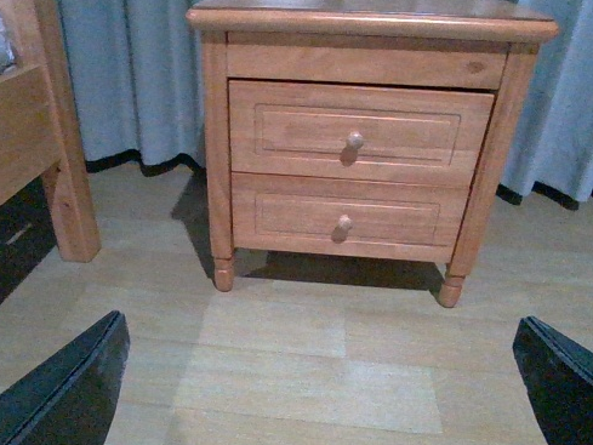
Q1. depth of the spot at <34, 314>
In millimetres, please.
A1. 800 millimetres

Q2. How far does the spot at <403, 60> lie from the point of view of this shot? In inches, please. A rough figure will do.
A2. 25 inches

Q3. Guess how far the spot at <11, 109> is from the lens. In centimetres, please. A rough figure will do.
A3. 66 centimetres

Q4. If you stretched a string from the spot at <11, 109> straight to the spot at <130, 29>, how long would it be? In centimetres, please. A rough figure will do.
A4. 43 centimetres

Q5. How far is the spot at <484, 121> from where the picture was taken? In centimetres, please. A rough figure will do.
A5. 69 centimetres

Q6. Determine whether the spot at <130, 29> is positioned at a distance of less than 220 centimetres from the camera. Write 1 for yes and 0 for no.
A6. 1

